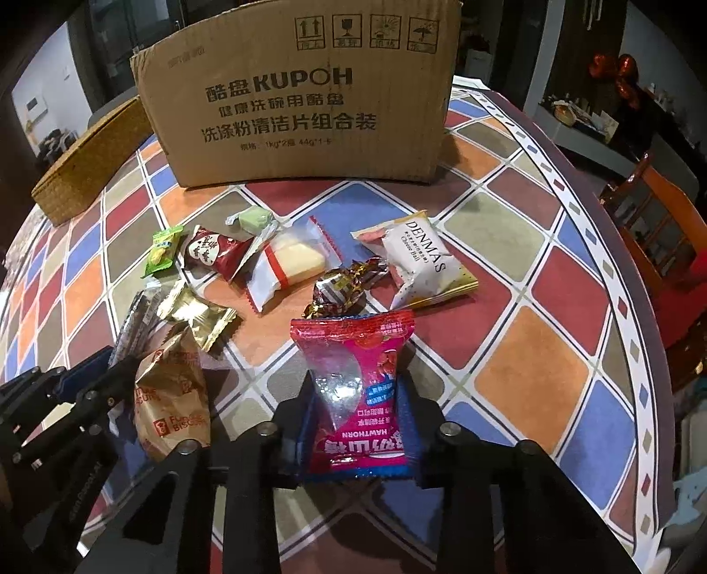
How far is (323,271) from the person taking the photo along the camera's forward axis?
15.7 centimetres

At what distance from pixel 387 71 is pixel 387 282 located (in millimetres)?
133

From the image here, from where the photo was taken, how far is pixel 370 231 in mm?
156

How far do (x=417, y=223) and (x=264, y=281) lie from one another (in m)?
0.093

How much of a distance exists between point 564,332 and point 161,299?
0.269 meters

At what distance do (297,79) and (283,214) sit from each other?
0.099m

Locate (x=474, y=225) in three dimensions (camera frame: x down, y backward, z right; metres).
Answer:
(-0.058, -0.181, 0.085)

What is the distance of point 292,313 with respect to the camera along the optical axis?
14.9cm

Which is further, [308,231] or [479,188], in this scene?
[479,188]

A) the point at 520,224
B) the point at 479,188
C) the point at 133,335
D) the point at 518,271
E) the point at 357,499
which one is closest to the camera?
the point at 357,499

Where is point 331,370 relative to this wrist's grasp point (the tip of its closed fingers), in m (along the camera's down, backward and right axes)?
(-0.009, 0.020, -0.012)

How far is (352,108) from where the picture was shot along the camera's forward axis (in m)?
0.145

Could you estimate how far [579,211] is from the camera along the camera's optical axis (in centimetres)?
19.8

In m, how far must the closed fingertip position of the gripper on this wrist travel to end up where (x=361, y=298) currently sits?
0.046

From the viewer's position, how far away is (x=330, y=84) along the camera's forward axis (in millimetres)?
129

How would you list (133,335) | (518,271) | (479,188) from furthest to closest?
(479,188) → (518,271) → (133,335)

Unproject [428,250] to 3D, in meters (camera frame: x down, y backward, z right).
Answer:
(-0.027, -0.132, 0.036)

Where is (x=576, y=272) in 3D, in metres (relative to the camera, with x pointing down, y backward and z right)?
(-0.025, -0.161, 0.171)

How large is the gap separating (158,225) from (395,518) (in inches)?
10.98

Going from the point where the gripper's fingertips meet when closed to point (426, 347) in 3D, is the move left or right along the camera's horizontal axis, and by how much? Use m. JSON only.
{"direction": "right", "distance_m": 0.035}

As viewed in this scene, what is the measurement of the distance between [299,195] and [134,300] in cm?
14.4

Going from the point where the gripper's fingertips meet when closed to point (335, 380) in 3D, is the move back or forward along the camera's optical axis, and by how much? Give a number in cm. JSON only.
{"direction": "back", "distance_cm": 2.1}

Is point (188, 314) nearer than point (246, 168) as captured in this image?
Yes

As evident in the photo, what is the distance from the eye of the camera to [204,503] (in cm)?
5.2

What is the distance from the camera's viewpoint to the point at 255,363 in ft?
0.443

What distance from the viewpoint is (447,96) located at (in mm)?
130

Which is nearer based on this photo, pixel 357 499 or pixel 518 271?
pixel 357 499
